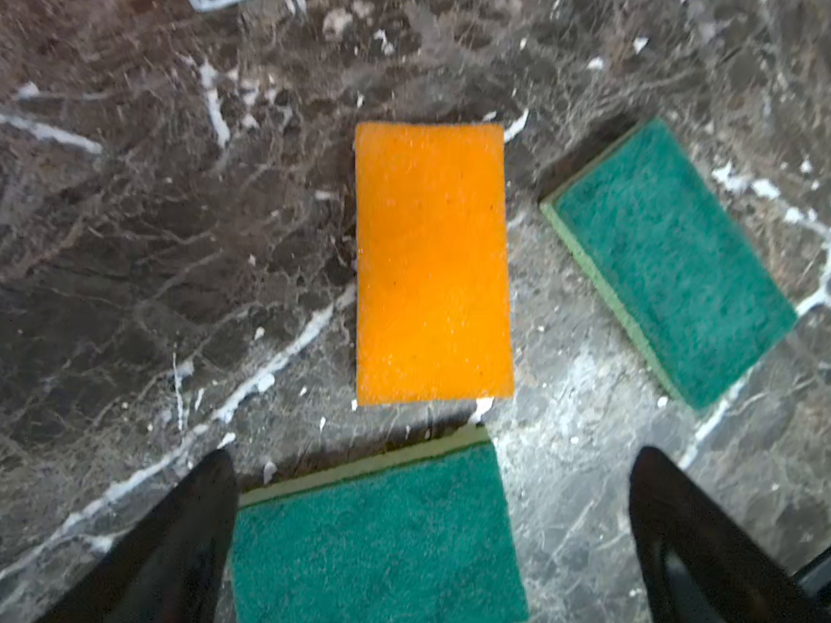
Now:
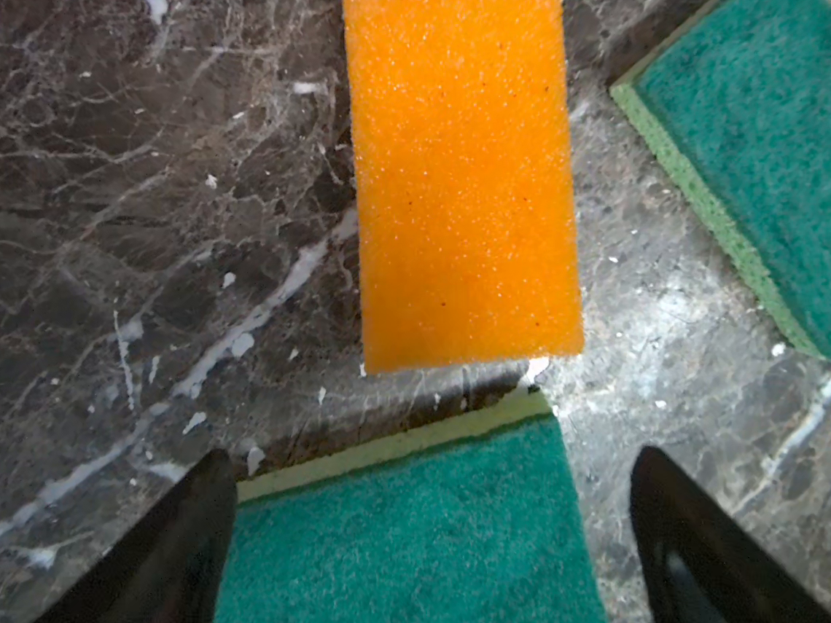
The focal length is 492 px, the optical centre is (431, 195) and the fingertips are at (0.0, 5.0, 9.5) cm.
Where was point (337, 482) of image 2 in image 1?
[332, 486]
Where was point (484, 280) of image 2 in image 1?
[445, 340]
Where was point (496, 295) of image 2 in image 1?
[452, 351]
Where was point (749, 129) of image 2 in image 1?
[632, 240]
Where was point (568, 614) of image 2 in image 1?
[498, 595]
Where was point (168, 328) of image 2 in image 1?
[212, 368]
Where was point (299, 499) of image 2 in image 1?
[305, 497]
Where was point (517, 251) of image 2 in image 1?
[468, 320]
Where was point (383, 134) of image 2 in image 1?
[377, 234]
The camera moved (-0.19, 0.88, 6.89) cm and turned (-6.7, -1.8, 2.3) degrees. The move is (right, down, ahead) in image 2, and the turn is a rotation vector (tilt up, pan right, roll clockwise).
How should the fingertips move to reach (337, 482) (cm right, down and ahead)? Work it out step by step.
Match in image 1: (332, 486)
Lens distortion: small, but non-square pixels can throw off triangulation
Depth by eye: about 14.8 cm
Right of the camera: about -2.8 cm
Down from the camera: about 8.1 cm
From the fingertips = (right, down, depth) - fingertips = (-2.8, 8.1, 14.8) - (0.0, 5.0, 9.5) = (-2.8, 3.1, 5.3) cm
If I closed now, would that point be between the fingertips? no
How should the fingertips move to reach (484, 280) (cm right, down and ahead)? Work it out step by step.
Match in image 1: (445, 340)
Lens distortion: small
Without the rotation = (445, 340) rotated by (6.7, 1.8, -2.3) degrees = (464, 279)
Parallax in x = 464 - 484 = -20 px
Pixels from centre = 464 - 431 = 33 px
Depth = (focal length * move right - pixels from centre * move ahead) / parallax = (492 * (-0.19) - 33 * 6.89) / (-20) = (-93.48 - 227.37) / (-20) = -320.85 / (-20) = 16.0 cm
Right of the camera: about 1.8 cm
Down from the camera: about 2.6 cm
From the fingertips = (right, down, depth) - fingertips = (1.8, 2.6, 16.0) - (0.0, 5.0, 9.5) = (1.8, -2.4, 6.5) cm
If I closed now, would that point be between the fingertips? no
